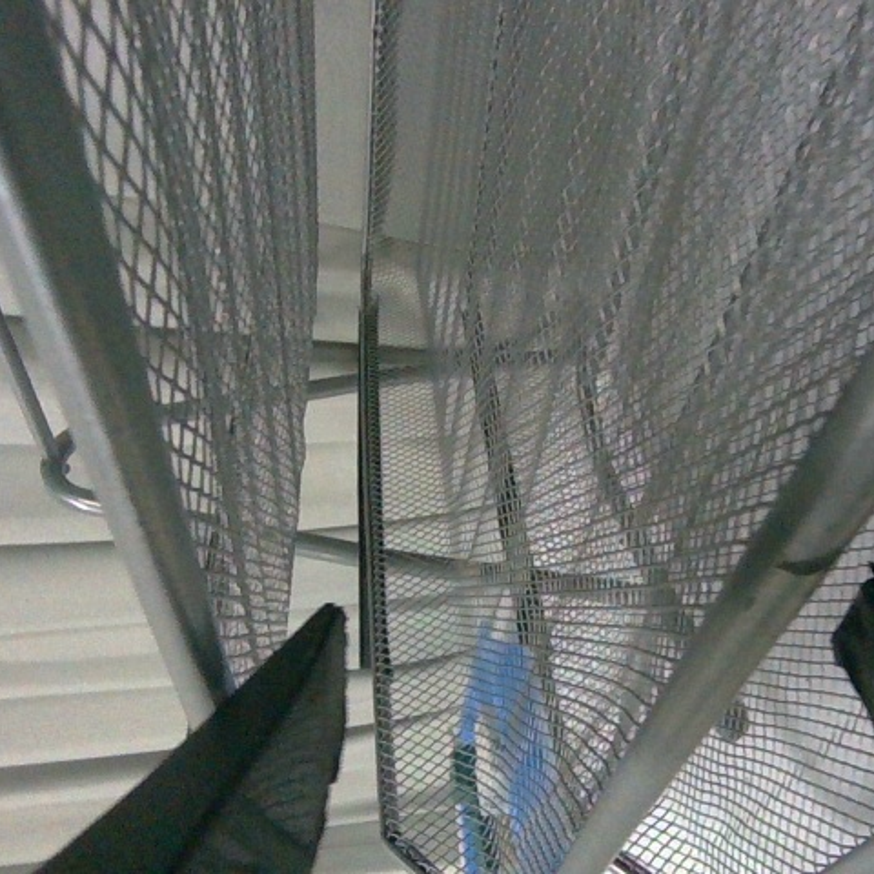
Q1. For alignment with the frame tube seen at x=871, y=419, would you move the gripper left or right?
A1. right

